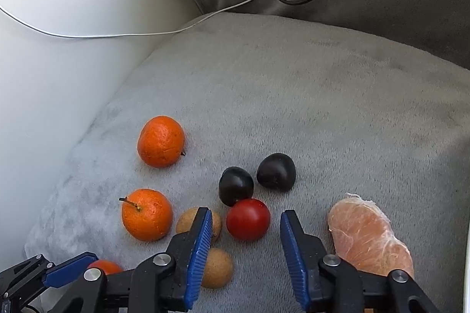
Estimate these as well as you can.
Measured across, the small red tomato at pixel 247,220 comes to 2.4 cm.
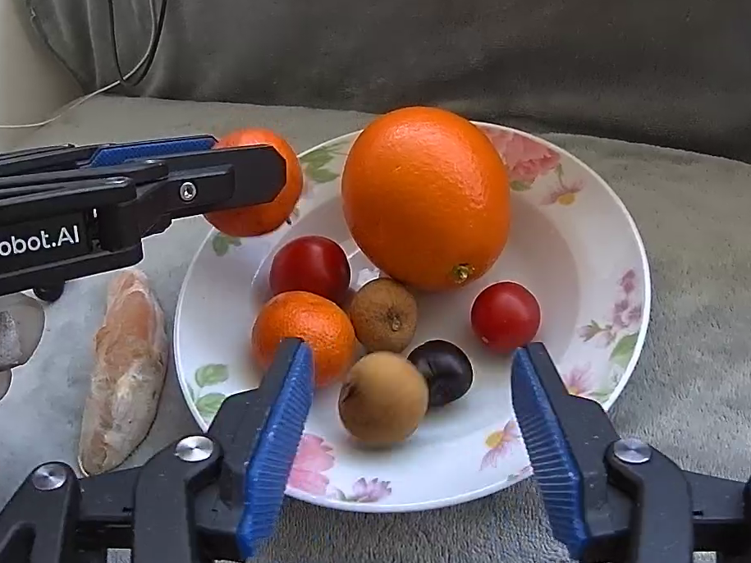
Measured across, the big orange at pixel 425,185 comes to 6.2 cm.
